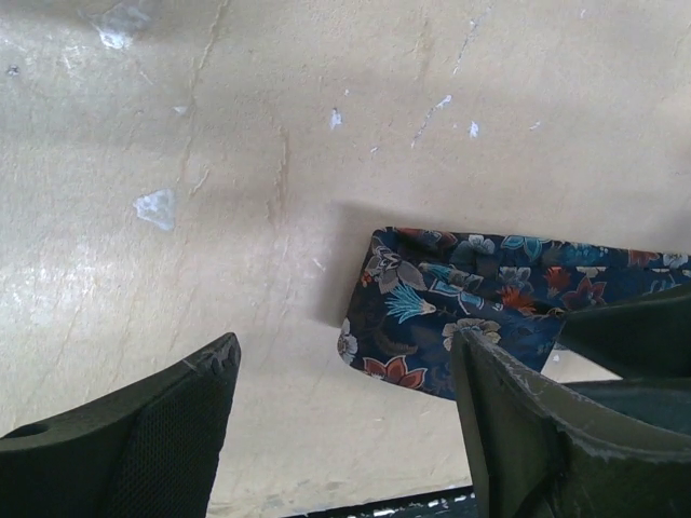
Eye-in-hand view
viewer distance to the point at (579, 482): 7 cm
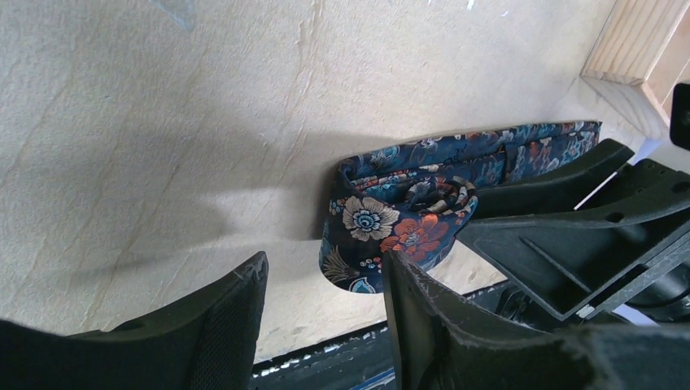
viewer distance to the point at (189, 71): 12 cm
